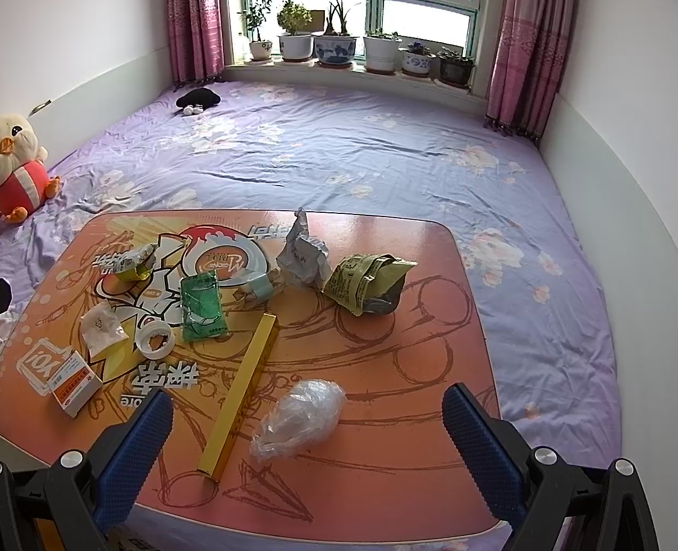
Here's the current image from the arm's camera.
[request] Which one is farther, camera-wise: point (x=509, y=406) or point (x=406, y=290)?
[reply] point (x=509, y=406)
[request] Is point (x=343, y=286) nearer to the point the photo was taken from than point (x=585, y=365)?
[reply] yes
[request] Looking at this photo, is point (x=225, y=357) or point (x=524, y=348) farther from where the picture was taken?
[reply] point (x=524, y=348)
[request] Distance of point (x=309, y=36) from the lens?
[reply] 57.2 inches
